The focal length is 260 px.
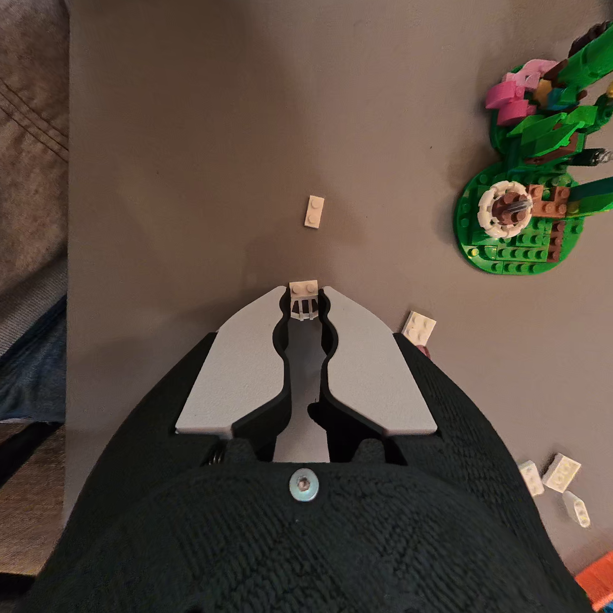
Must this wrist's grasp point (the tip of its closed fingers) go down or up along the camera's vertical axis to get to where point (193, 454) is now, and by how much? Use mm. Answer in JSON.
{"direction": "down", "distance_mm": 42}

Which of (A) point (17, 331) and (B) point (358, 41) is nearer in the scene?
(B) point (358, 41)

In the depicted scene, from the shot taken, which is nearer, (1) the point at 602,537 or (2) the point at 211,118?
(2) the point at 211,118

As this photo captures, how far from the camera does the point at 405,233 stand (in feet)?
0.49

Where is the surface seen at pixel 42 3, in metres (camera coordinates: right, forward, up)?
(-0.154, 0.150, 0.177)

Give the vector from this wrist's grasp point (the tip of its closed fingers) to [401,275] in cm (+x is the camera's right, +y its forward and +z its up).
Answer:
(5.7, 0.8, 1.0)

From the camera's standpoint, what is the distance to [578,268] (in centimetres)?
16.1

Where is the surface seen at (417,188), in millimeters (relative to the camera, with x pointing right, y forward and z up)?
(63, 146, 67)

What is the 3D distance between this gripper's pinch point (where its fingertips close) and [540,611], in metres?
0.12

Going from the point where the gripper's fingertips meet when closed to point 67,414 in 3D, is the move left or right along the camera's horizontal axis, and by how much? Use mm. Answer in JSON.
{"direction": "left", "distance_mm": 136}

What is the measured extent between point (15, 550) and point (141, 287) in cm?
149.1

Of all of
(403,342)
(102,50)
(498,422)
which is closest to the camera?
(403,342)

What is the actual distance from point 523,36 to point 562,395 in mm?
216

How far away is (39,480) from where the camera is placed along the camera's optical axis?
0.87 m

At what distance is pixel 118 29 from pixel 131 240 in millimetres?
99

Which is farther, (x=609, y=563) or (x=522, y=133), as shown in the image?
(x=609, y=563)

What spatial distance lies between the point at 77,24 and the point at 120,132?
1.92 inches

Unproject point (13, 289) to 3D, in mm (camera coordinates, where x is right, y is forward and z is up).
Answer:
(-211, 185, 12)

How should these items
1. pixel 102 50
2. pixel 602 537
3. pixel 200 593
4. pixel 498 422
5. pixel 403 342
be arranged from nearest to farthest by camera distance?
pixel 200 593, pixel 403 342, pixel 102 50, pixel 498 422, pixel 602 537

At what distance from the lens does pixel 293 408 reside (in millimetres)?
158

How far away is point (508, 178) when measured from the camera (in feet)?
0.47

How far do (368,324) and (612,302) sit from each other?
0.19m

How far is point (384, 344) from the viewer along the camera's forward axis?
9.0 centimetres

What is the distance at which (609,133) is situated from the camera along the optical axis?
15.1 cm

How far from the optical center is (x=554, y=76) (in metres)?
0.12

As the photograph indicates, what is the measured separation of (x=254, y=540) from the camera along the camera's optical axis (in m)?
0.04

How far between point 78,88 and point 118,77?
2.0 cm
